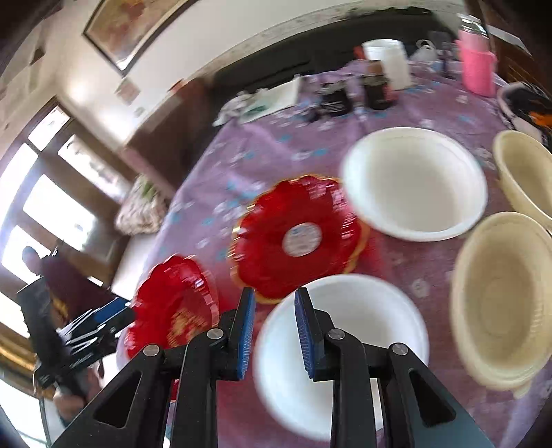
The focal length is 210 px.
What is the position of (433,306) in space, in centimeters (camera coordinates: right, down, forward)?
(14.5, 6.2, 14.2)

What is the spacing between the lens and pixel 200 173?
0.478 metres

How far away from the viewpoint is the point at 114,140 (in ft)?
7.509

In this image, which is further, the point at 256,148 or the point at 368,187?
the point at 256,148

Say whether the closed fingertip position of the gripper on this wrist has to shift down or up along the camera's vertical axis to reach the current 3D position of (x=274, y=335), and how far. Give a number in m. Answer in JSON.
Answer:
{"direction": "down", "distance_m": 0.046}

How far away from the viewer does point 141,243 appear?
89.95 inches

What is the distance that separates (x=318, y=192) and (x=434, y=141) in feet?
0.520

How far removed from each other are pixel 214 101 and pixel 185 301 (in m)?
1.727

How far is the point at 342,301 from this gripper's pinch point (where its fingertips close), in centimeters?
6.8

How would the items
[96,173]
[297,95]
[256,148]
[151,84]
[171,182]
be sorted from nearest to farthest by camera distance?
[256,148] → [297,95] → [171,182] → [151,84] → [96,173]

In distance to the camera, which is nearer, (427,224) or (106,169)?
(427,224)

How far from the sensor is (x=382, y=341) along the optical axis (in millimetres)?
145

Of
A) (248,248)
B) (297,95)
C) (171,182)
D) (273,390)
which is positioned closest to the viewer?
(273,390)

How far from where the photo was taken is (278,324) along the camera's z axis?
0.169m

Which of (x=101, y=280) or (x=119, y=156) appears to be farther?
(x=119, y=156)

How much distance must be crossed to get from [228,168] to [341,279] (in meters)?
0.356

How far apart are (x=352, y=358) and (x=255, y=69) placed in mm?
1699

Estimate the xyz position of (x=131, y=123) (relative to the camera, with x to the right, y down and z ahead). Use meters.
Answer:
(-1.831, -1.488, 2.011)

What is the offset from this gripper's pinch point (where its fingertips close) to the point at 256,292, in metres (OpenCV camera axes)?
(-0.017, 0.019, 0.084)

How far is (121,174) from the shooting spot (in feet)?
8.493

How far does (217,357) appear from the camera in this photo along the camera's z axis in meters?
0.067

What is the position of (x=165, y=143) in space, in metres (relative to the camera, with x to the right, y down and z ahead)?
(-0.733, -0.647, 1.214)

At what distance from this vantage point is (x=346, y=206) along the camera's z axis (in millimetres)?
211

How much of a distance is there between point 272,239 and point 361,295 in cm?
14.4

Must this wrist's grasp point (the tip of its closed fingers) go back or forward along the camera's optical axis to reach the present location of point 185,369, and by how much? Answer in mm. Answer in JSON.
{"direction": "back", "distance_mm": 74}

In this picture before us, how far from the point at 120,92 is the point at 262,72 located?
1.832 m

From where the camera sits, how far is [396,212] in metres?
0.204
